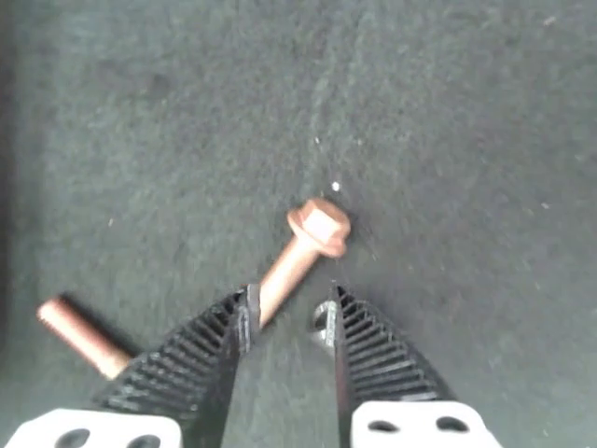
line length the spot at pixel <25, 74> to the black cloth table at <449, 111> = 0.131 metres
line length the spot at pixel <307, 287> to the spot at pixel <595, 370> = 0.120 metres
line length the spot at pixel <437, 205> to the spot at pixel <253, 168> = 0.063 metres
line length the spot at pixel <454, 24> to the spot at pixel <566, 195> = 0.067 metres
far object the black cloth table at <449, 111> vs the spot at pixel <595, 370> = the spot at pixel <595, 370>
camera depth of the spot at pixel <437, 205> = 0.142 metres
